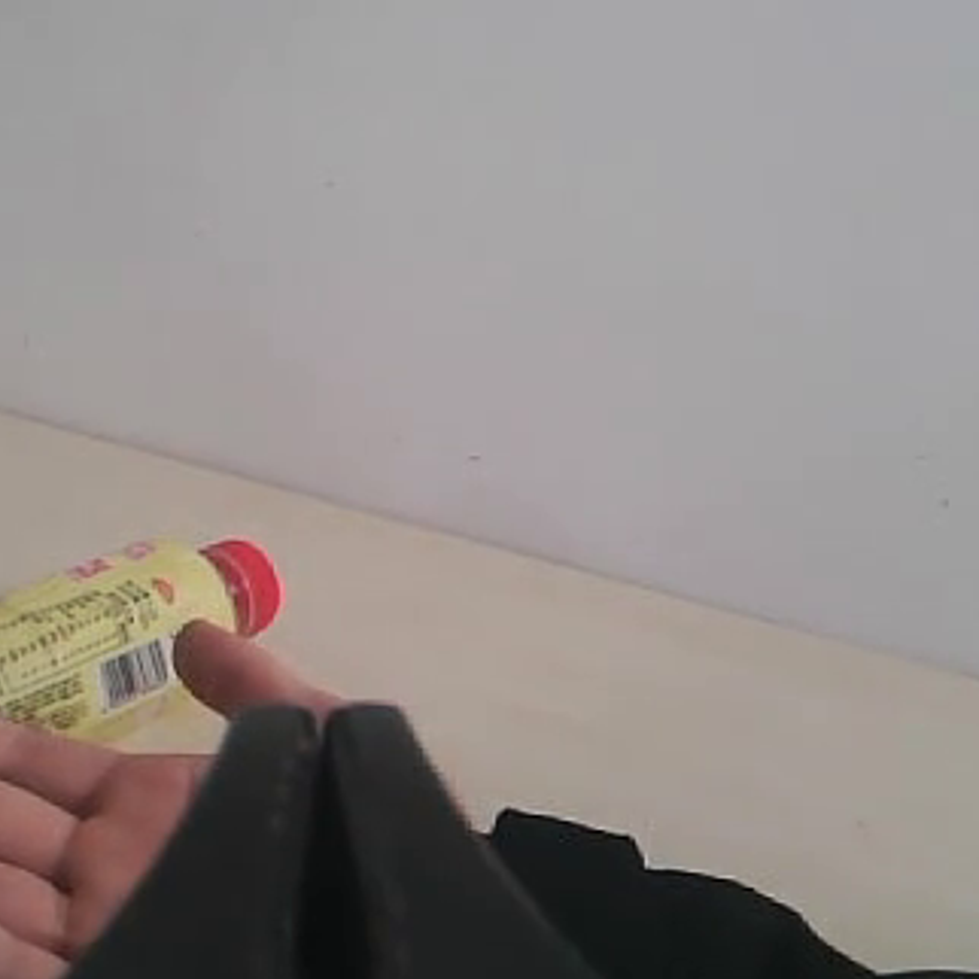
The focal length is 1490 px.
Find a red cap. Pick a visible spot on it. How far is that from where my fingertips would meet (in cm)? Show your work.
Where the fingertips would meet: pixel (305, 795), depth ≈ 12.0 cm
Red cap: pixel (250, 579), depth ≈ 59.9 cm
Forward = object depth − fingertip depth = 59.9 − 12.0 = 47.9 cm
Right of the fingertips ≈ -2.4 cm
Down from the fingertips ≈ 4.1 cm
Total distance = √(forward² + right² + down²) = √(47.9² + (-2.4)² + 4.1²) = 48.1 cm
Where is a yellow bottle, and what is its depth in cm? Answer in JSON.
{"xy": [68, 655], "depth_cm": 52.0}
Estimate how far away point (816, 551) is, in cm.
69.9
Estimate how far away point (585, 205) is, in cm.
66.9
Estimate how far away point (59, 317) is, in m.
0.771
